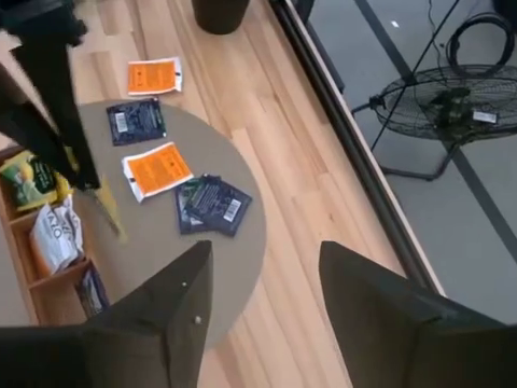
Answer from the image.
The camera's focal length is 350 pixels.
Measuring x from the photo's centre, increasing to the left, is the wooden tray at (x=50, y=295)'s horizontal error positive or negative?
(A) positive
(B) negative
(A)
If I flick the wooden tray at (x=50, y=295) sideways toward whichever left-or-right border of the image is closest, does it go left or right?
(A) left
(B) right
(A)
